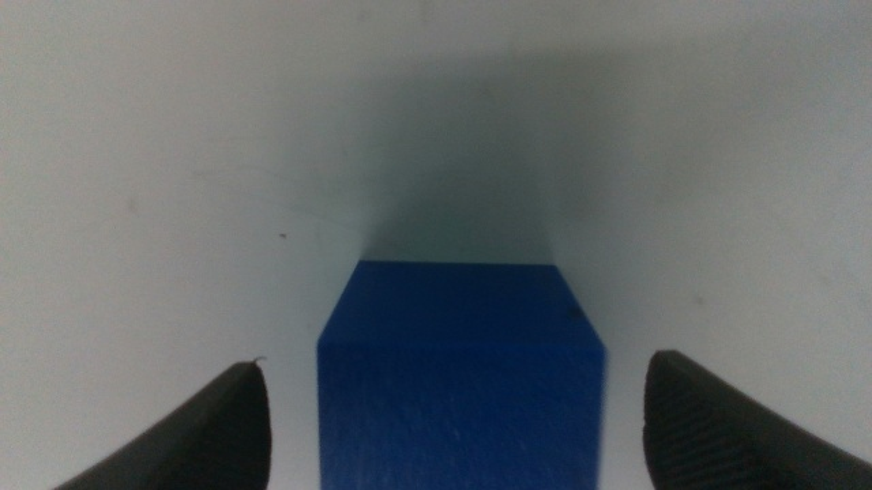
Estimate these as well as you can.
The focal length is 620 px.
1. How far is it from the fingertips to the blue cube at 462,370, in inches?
0.6 in
